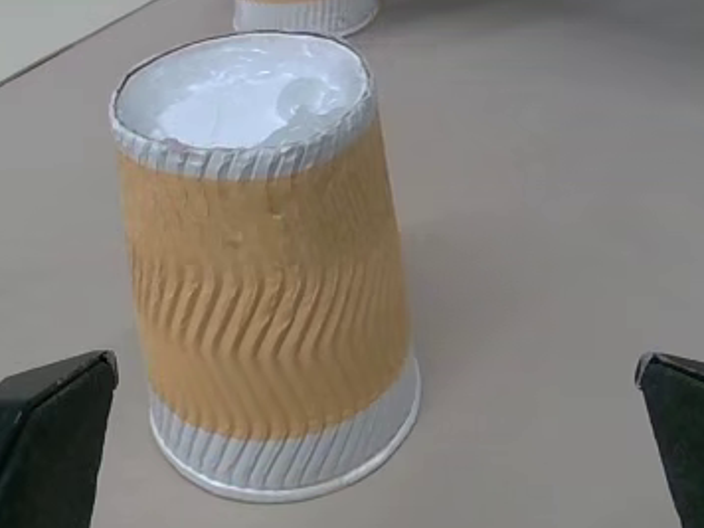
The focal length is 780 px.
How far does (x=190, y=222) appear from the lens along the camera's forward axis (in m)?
0.15

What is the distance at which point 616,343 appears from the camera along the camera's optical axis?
0.21 metres

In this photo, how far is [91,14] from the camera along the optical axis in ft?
1.36

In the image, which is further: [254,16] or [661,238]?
[254,16]

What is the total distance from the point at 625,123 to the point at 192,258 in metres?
0.20

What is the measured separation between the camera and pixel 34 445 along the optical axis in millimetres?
72

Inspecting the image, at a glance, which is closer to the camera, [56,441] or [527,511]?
[56,441]

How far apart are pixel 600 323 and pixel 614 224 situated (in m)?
0.05

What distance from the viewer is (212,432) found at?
0.576 feet

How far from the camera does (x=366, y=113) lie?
155 millimetres

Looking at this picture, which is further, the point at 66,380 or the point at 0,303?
the point at 0,303

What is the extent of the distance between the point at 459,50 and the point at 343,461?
0.758 ft

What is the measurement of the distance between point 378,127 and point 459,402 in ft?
0.26

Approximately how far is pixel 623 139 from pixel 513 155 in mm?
41

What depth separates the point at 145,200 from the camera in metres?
0.15

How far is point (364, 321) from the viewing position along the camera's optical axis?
0.17 m

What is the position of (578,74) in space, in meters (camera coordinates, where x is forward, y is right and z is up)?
(0.334, 0.092, 0.078)

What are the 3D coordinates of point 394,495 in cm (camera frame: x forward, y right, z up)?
(18.0, 1.0, -5.4)

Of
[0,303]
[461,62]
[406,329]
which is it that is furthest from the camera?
[461,62]

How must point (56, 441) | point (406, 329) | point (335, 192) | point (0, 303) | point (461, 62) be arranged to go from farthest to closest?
point (461, 62) → point (0, 303) → point (406, 329) → point (335, 192) → point (56, 441)

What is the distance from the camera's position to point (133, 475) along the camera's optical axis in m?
0.19

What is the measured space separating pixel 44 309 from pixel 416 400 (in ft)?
0.39

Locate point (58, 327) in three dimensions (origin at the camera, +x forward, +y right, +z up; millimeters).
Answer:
(229, -88, -19)
